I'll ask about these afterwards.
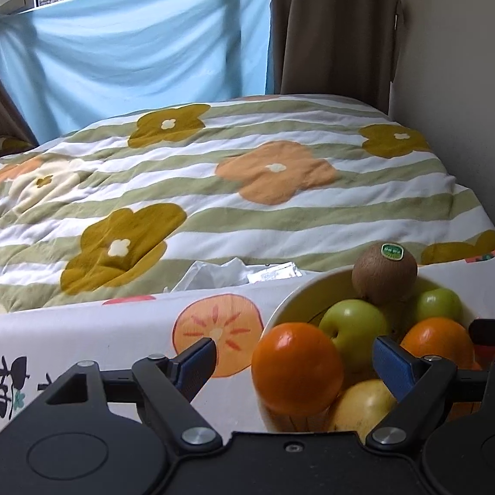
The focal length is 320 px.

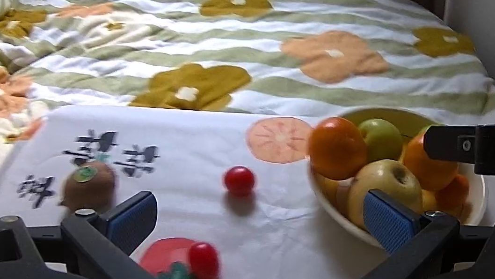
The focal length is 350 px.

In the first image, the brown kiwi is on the right.
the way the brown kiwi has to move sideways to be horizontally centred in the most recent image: right.
